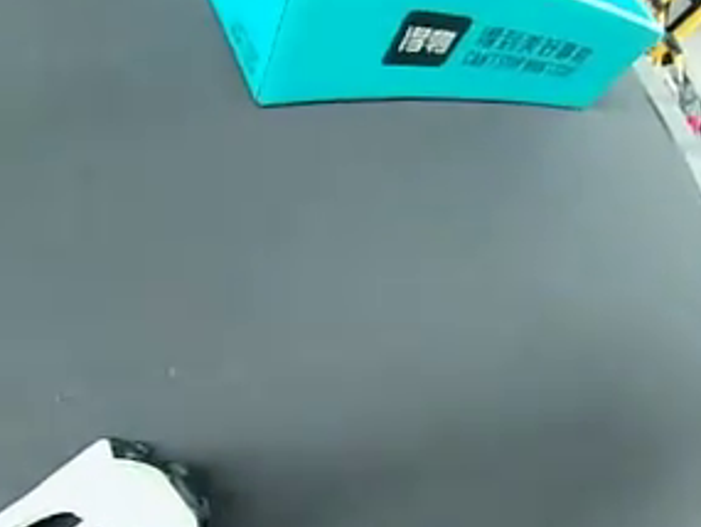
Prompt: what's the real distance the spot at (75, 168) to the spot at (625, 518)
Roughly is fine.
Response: 0.48 m.

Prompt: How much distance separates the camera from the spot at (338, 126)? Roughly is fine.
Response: 0.37 m.

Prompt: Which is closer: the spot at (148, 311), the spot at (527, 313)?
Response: The spot at (148, 311).

